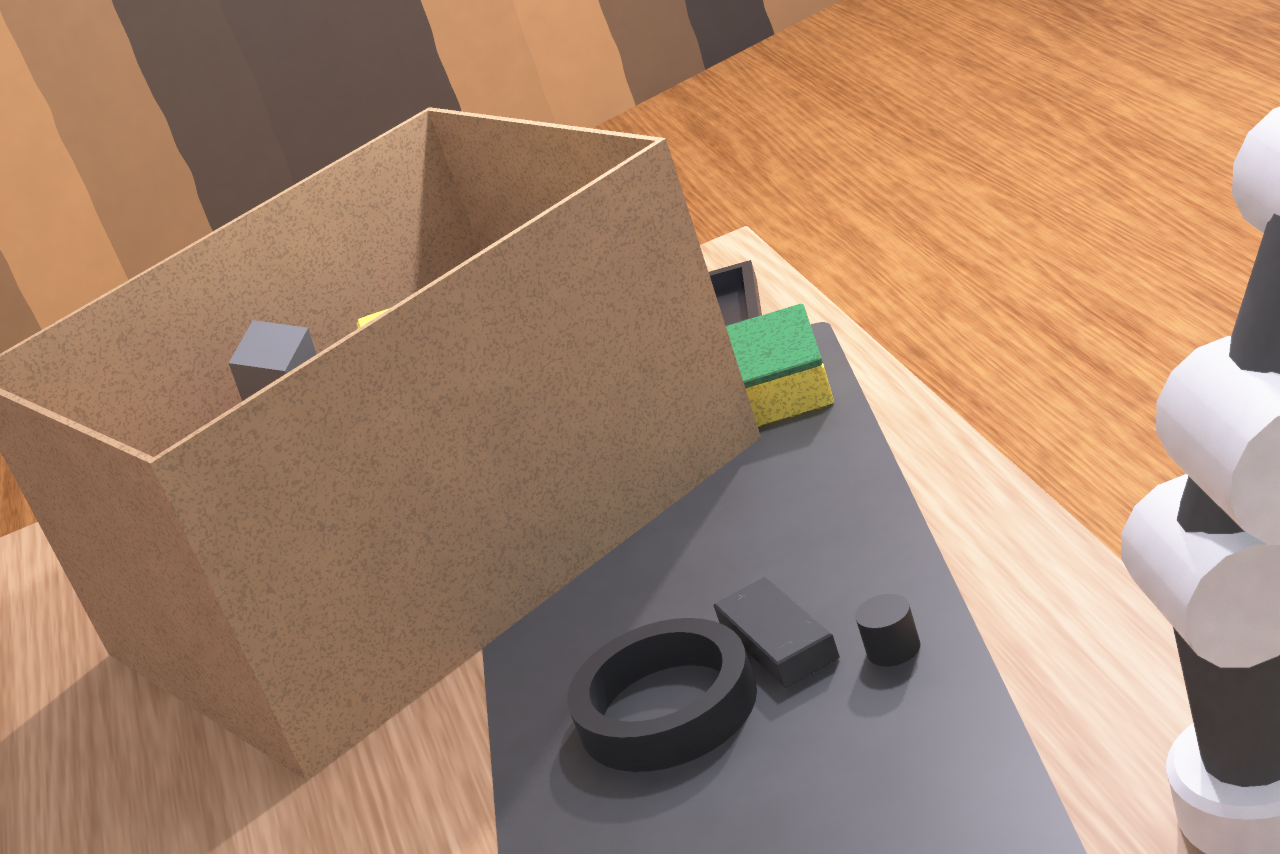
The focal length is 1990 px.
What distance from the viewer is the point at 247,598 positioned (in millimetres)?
1093

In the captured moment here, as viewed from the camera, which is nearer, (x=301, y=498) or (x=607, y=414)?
(x=301, y=498)

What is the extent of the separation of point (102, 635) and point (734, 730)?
0.48 metres

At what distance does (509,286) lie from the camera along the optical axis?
116.5 centimetres

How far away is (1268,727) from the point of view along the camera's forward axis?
848 mm

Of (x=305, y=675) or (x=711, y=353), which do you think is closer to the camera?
(x=305, y=675)

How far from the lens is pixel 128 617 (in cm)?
124.4

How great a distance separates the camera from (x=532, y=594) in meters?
1.22

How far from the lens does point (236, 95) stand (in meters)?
3.68

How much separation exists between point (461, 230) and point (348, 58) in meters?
2.43

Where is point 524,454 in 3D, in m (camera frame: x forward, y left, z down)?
(1.197, 0.069, 0.017)

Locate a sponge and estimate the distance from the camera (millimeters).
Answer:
(780, 364), 1321 millimeters

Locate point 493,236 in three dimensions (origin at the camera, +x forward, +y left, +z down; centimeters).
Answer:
(143.5, 10.6, -13.7)

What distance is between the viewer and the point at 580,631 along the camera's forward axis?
3.899 feet

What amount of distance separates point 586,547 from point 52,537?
345 mm

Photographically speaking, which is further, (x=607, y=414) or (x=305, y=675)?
(x=607, y=414)

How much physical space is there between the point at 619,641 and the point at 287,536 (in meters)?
0.19

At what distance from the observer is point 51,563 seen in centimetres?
148.0
